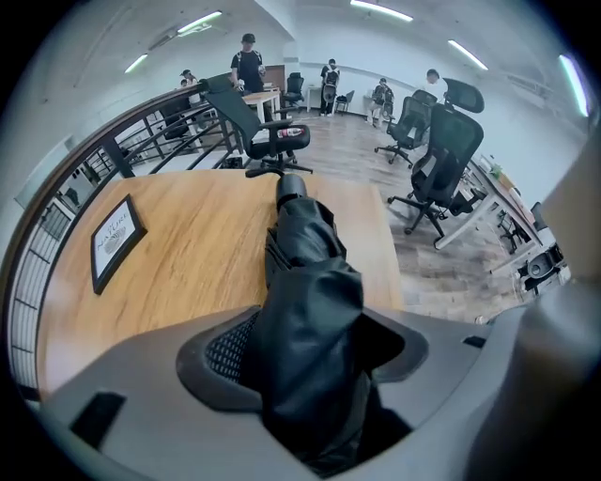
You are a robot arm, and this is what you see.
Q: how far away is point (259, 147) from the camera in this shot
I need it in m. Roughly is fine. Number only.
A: 1.1
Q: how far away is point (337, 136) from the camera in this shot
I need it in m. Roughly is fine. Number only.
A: 2.2
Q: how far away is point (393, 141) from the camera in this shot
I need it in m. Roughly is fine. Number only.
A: 2.4
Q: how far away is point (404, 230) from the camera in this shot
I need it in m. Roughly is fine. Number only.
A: 1.1
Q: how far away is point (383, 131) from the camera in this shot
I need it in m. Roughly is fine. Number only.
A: 2.8
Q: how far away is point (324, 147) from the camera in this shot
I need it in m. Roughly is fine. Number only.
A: 1.9
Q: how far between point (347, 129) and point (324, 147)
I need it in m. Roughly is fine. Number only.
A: 1.3
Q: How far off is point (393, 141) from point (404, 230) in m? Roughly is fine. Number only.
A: 2.6
